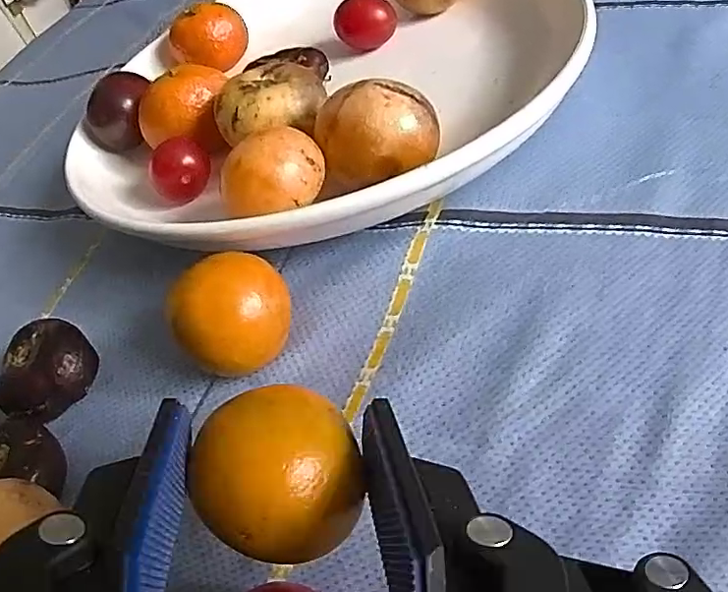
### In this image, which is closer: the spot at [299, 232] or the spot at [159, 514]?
The spot at [159, 514], by the look of it.

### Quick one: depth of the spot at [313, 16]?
I'd say 13.4 inches.

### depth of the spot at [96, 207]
Looks like 8.4 inches.

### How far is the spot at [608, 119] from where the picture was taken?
8.7 inches.

